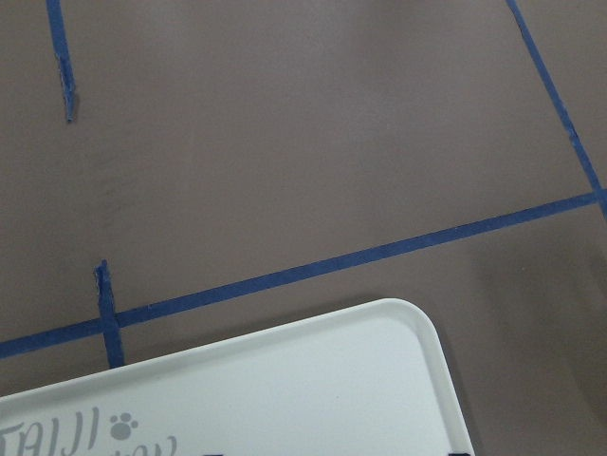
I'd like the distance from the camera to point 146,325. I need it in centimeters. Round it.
It's about 29 cm away.
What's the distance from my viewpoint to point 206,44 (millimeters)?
347 mm from the camera.
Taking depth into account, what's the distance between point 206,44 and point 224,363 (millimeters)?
Estimated: 241 mm.
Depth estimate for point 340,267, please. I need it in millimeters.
Around 319 mm.
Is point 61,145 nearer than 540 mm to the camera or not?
Yep
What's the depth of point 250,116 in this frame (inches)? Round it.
Maybe 13 in.
